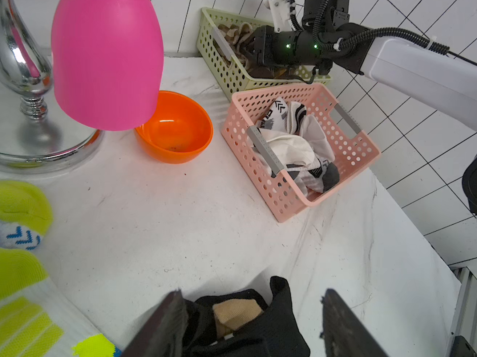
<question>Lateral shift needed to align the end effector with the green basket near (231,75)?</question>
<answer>left 2.6 cm</answer>
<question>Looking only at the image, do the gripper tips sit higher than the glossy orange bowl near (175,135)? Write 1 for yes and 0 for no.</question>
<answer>0</answer>
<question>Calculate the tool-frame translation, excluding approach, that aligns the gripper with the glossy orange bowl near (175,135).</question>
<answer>left 10.8 cm, then down 5.1 cm</answer>
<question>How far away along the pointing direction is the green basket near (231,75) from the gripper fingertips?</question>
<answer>44.8 cm</answer>
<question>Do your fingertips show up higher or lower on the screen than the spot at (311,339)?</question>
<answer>higher</answer>
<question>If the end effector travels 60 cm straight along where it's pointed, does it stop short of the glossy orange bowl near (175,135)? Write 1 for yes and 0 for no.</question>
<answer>0</answer>
